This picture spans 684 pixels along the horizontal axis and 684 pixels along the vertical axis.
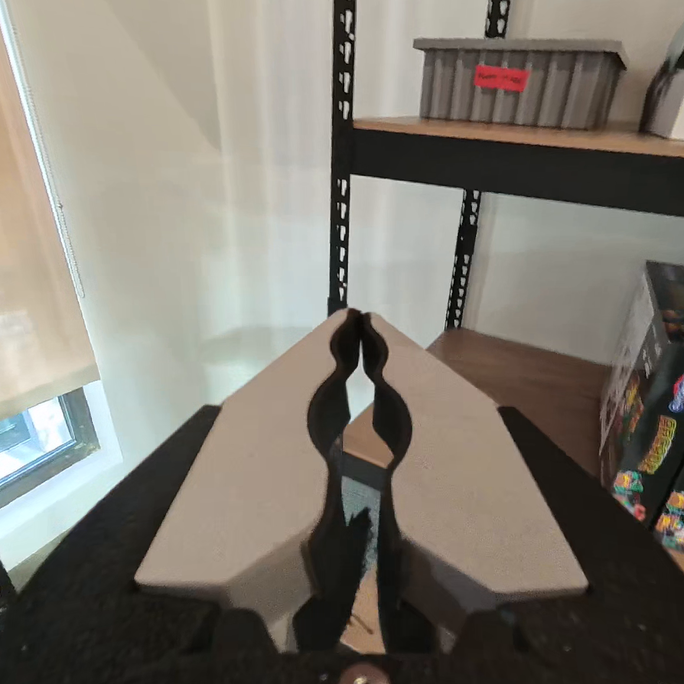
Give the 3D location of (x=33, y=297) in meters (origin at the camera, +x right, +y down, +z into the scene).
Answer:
(-0.707, -0.099, 1.131)

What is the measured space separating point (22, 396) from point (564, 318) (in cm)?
132.3

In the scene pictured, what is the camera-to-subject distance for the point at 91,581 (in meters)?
0.06

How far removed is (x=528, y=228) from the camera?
3.681 ft

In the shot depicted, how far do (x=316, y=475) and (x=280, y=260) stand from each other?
60.19 inches

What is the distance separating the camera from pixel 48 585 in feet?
0.21

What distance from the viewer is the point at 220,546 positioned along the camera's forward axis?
0.07 m

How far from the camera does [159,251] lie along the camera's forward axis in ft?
4.61

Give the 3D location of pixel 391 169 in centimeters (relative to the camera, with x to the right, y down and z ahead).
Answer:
(6.3, -21.3, 60.2)

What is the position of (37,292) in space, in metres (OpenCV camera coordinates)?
(-0.702, -0.112, 1.136)

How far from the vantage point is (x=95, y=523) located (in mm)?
72

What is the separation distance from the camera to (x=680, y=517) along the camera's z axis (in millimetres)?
627

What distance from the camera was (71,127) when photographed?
1.12 metres

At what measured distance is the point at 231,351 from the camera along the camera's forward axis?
1.78 meters
